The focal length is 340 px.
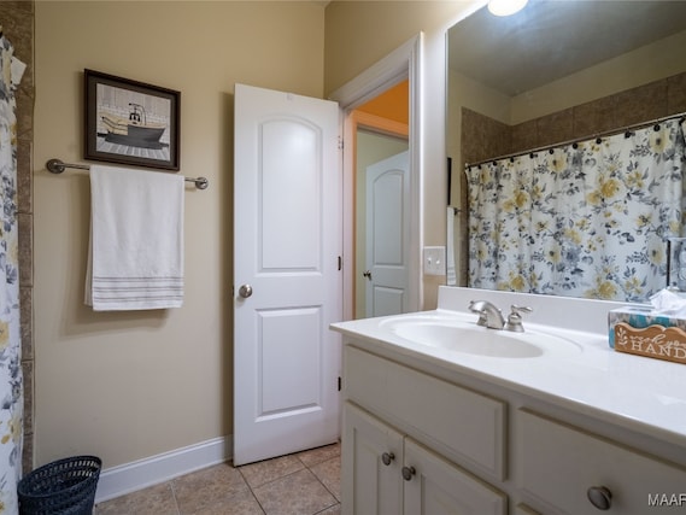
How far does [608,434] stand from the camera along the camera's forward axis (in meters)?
0.51

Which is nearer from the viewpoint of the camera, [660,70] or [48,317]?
[660,70]

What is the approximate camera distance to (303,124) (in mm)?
1851

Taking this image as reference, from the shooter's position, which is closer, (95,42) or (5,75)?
(5,75)

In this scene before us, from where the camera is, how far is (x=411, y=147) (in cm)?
147

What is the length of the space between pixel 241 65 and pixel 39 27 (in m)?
0.83

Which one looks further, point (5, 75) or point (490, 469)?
point (5, 75)

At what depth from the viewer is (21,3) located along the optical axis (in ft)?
4.38

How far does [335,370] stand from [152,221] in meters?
1.22

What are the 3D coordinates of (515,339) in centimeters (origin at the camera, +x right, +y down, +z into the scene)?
(48, 23, 95)

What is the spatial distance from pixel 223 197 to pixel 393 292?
4.73 ft

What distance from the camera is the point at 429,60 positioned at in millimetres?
1412

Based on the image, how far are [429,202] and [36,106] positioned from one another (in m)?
1.63

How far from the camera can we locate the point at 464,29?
1296mm

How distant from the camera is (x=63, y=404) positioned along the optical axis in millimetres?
1409

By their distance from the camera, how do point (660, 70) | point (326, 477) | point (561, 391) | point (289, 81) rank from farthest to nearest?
1. point (289, 81)
2. point (326, 477)
3. point (660, 70)
4. point (561, 391)

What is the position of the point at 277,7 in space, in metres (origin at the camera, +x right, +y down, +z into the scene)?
(-0.37, -1.41, 1.92)

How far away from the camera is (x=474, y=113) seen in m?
1.30

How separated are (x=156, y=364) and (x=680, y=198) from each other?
198 centimetres

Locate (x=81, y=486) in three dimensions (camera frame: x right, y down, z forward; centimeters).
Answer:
(-95, 83, 123)

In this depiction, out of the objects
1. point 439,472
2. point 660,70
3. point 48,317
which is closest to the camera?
point 439,472

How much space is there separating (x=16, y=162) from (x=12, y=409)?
90 cm

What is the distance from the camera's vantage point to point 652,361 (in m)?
0.72
